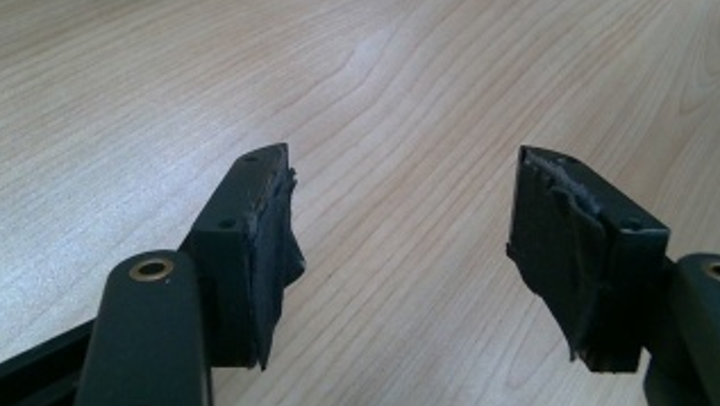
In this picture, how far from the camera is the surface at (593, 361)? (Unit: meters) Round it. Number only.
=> 0.08
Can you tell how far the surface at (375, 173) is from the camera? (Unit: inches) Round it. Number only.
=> 7
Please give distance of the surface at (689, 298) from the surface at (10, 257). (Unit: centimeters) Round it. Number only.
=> 15
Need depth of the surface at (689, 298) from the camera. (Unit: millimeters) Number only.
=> 66
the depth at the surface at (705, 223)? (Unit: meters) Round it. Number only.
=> 0.24
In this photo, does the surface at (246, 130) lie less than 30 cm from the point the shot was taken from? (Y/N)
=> Y
